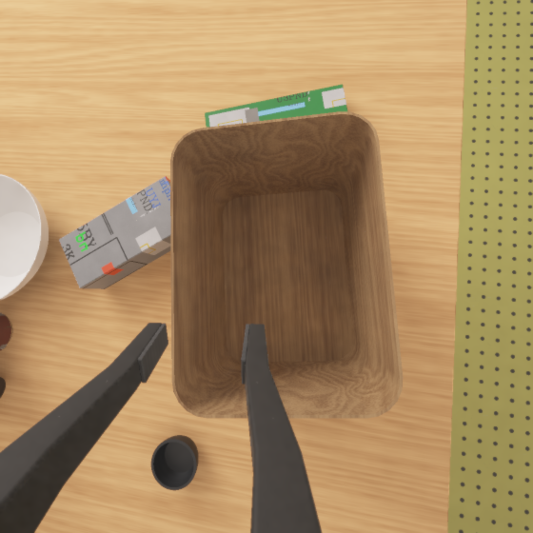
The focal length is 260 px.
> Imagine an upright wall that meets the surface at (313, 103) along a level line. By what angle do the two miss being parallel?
about 90°
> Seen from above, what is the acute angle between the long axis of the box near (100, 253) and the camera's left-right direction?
about 29°
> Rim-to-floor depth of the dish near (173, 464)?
about 17 millimetres
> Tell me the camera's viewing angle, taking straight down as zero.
about 9°
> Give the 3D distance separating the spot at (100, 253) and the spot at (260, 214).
about 188 millimetres
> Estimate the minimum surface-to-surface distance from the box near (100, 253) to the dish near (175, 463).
about 191 millimetres
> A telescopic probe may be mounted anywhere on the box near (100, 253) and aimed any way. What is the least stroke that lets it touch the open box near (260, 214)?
about 24 millimetres
